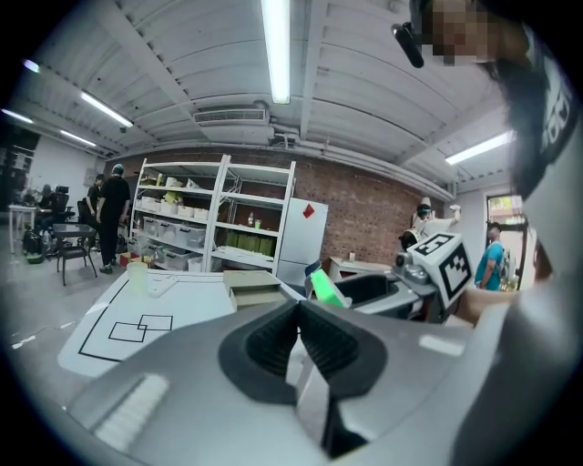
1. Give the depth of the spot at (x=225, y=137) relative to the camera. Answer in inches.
83.8 in
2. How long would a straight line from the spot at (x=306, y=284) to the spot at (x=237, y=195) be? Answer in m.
1.432 m
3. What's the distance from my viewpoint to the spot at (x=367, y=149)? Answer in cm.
229.4 cm
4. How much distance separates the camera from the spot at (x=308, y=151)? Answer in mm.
2166 mm
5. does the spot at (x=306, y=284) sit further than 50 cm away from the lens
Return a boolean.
True
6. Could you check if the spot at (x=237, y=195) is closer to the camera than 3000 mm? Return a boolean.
True
